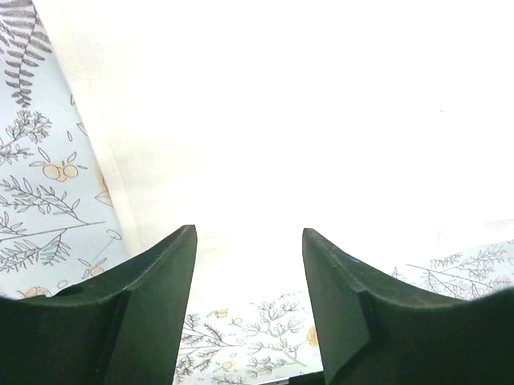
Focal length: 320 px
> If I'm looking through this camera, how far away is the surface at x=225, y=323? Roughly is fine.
The estimated depth of the surface at x=225, y=323 from the camera is 264 mm.
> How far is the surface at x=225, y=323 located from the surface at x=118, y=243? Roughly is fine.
The actual distance between the surface at x=225, y=323 and the surface at x=118, y=243 is close to 113 mm.
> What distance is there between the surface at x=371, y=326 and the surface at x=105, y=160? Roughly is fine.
The direct distance between the surface at x=371, y=326 and the surface at x=105, y=160 works out to 174 mm.
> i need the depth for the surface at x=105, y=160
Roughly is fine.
The depth of the surface at x=105, y=160 is 188 mm.
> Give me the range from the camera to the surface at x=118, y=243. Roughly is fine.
In this image, the depth of the surface at x=118, y=243 is roughly 213 mm.
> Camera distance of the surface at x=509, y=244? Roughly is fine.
The distance between the lens and the surface at x=509, y=244 is 288 mm.
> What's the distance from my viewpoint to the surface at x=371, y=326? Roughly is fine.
The distance from the camera to the surface at x=371, y=326 is 65 mm.
